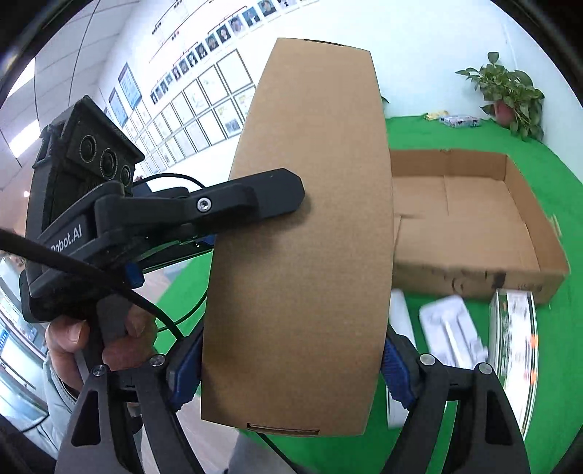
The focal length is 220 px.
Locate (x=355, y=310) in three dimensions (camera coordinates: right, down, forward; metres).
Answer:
(0.027, 0.024, 0.088)

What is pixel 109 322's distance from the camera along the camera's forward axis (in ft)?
0.31

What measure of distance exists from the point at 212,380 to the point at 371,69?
0.22 metres

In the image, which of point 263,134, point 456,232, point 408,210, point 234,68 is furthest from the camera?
point 234,68

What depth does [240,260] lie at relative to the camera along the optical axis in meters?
0.10

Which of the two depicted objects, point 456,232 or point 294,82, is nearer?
point 294,82

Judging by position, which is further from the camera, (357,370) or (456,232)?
(456,232)

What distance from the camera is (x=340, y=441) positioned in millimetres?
178

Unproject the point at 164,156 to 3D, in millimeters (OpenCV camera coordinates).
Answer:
(-1610, -1228, 2341)

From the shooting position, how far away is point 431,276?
0.831 feet

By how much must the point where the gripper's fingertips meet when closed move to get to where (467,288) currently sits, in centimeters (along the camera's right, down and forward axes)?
(23.4, 1.1, 9.8)

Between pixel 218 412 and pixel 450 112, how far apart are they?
4.750ft

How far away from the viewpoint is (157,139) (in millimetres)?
2175

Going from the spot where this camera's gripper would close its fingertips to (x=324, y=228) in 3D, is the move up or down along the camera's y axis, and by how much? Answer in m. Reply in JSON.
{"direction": "up", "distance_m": 0.047}

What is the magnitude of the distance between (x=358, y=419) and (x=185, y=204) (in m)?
0.12

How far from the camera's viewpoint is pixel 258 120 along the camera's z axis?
4.51 inches

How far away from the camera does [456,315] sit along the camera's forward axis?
213 mm

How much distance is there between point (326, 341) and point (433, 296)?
251 millimetres

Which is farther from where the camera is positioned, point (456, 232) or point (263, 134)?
point (456, 232)

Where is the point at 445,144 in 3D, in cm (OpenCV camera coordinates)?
(53.8, -37.7, 57.6)

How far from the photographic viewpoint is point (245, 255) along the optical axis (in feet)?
0.32

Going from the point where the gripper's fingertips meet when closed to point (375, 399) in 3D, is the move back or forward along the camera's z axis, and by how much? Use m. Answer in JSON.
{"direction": "forward", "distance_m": 0.073}

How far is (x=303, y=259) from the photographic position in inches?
3.74

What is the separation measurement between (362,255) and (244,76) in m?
1.73

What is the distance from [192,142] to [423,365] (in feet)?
8.11

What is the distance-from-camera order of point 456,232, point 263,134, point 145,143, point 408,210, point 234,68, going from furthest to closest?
point 145,143 > point 234,68 > point 408,210 > point 456,232 > point 263,134

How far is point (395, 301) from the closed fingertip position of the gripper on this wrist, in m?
0.19
